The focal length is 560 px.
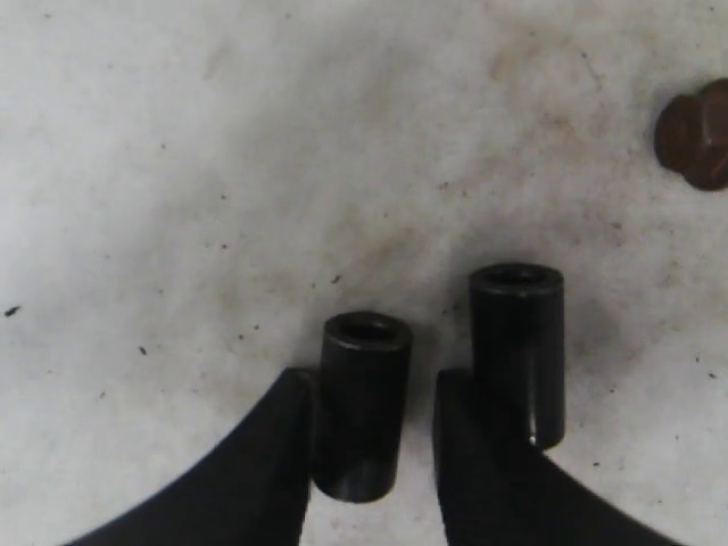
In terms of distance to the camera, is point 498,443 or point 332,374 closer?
point 498,443

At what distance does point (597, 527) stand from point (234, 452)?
48 millimetres

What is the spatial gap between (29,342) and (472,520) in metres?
0.10

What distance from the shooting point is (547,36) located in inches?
4.23

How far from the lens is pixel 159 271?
0.380 feet

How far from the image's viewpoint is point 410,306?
0.395 feet

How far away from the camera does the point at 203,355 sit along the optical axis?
12.1cm

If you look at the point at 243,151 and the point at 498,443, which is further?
the point at 243,151

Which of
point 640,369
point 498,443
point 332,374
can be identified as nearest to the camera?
point 498,443

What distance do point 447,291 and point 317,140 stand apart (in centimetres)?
4.2

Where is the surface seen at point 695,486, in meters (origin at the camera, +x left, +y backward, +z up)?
(-0.079, -0.135, -0.057)

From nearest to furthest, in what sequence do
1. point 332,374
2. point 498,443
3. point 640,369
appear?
point 498,443, point 332,374, point 640,369

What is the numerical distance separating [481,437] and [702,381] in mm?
71

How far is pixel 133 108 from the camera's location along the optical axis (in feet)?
0.35

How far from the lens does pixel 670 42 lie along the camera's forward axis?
109mm

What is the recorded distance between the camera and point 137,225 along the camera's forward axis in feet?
0.37

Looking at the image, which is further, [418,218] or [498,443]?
[418,218]

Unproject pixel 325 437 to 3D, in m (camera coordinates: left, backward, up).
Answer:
(0.007, -0.109, -0.036)

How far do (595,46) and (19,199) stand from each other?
0.379ft

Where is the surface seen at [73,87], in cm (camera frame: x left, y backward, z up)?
(5.5, -10.6, 3.0)

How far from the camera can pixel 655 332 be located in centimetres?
12.4

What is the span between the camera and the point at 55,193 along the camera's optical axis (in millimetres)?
111

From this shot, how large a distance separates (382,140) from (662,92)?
55 millimetres
